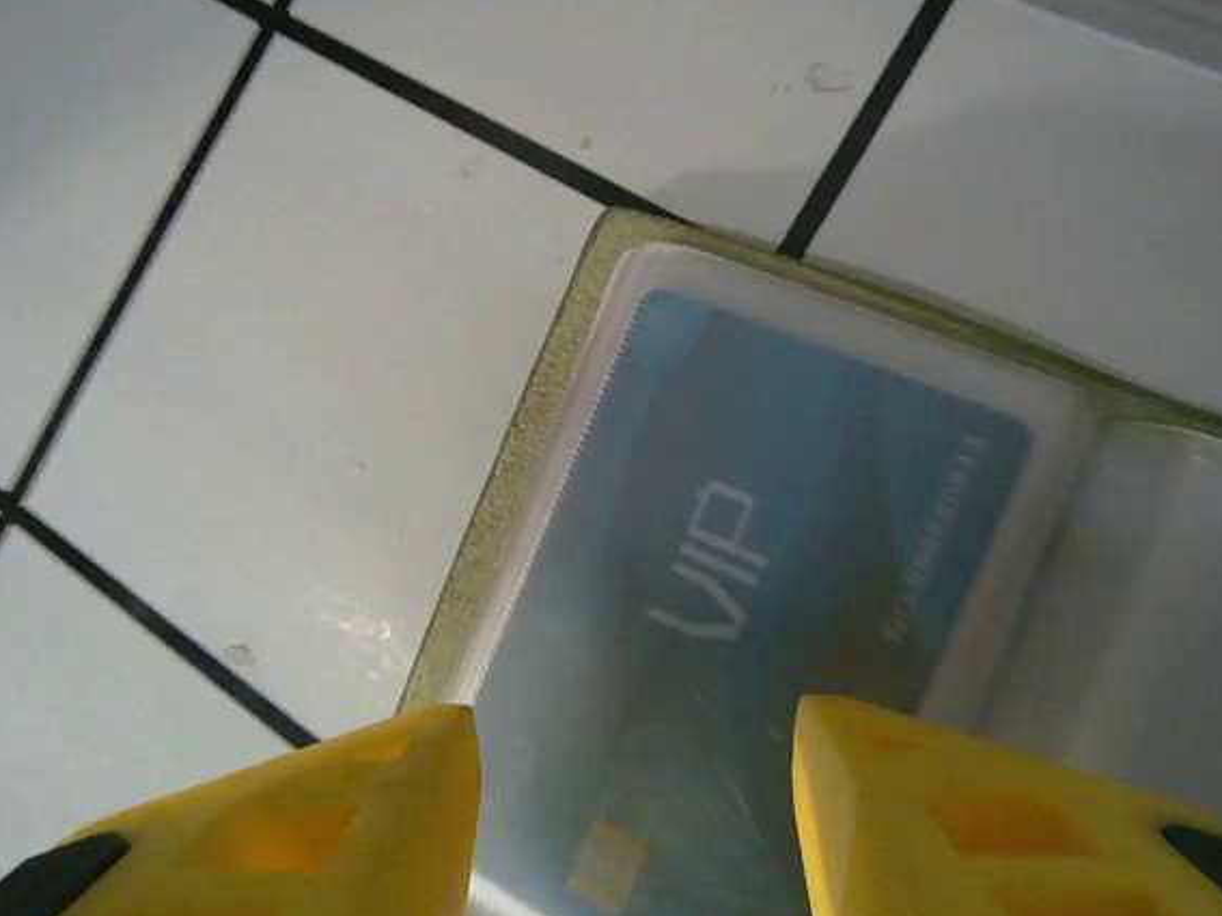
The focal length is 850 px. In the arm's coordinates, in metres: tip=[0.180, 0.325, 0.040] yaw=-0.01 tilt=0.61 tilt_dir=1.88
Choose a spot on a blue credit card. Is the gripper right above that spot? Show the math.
Blue credit card: pixel (787, 554)
Where the gripper would land: (664, 710)
Gap right in the picture ≈ 0.017 m
Gap up in the picture ≈ 0.020 m
Picture right, in the arm's axes = (cos(yaw), sin(yaw)) = (cos(-0.01), sin(-0.01)) = (1.000, -0.010)
Picture up, in the arm's axes = (-sin(yaw), cos(yaw)) = (0.010, 1.000)
Move = gap right × picture right + gap up × picture up = 0.017 × (1.000, -0.010) + 0.020 × (0.010, 1.000) = (0.017, 0.020) m
New position = tip + move = (0.180, 0.325) + (0.017, 0.020) = (0.197, 0.345) m
Distance to move = √(0.017² + 0.020²) = 0.026 m
Lined up (within 0.02 m)? 0.026 ≥ 0.02, so no
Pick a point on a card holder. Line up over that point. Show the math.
Card holder: pixel (539, 371)
Where the gripper would land: (664, 710)
Gap right in the picture ≈ -0.018 m
Gap up in the picture ≈ 0.048 m
Picture right, in the arm's axes = (cos(yaw), sin(yaw)) = (cos(-0.01), sin(-0.01)) = (1.000, -0.010)
Picture up, in the arm's axes = (-sin(yaw), cos(yaw)) = (0.010, 1.000)
Move = gap right × picture right + gap up × picture up = -0.018 × (1.000, -0.010) + 0.048 × (0.010, 1.000) = (-0.018, 0.048) m
New position = tip + move = (0.180, 0.325) + (-0.018, 0.048) = (0.162, 0.373) m
Distance to move = √((-0.018)² + 0.048²) = 0.051 m
Lined up before the move (within 0.02 m)? 0.051 ≥ 0.02, so no
